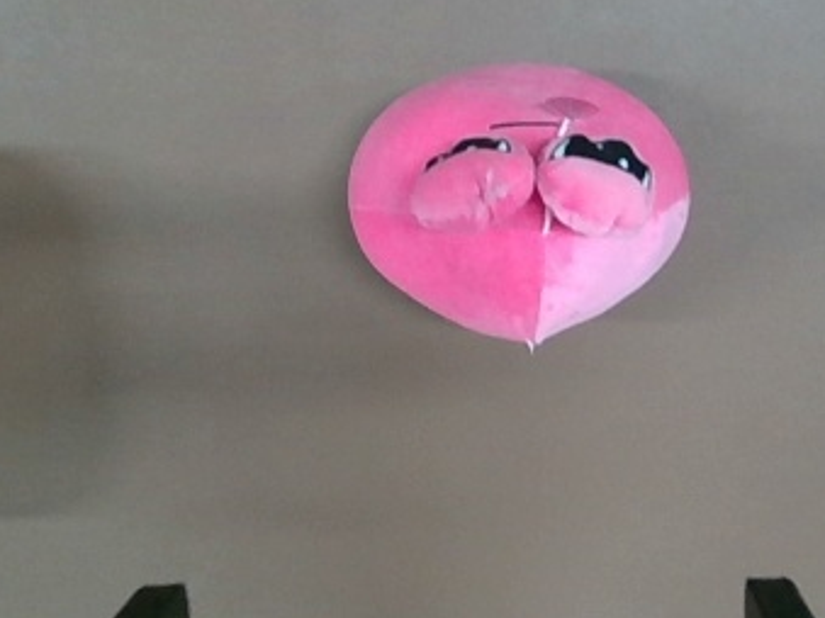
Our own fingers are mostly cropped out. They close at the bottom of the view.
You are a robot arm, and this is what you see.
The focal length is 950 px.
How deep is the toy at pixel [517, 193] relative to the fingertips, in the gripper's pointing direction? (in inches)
10.1
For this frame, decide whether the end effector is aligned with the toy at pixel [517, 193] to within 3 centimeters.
No
